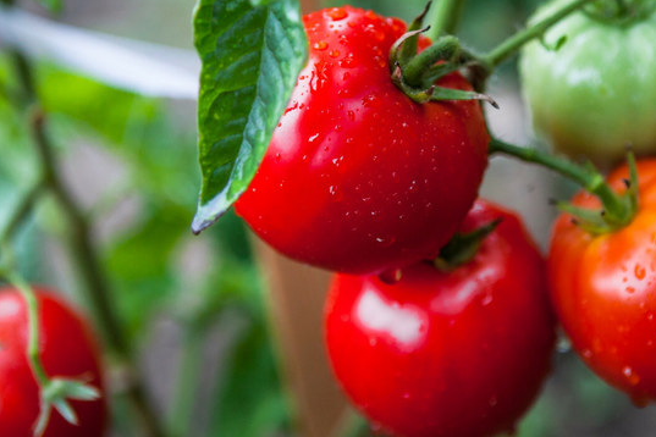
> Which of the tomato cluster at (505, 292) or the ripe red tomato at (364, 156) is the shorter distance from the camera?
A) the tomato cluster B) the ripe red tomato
B)
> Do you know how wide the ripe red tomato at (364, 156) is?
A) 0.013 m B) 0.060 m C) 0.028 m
B)
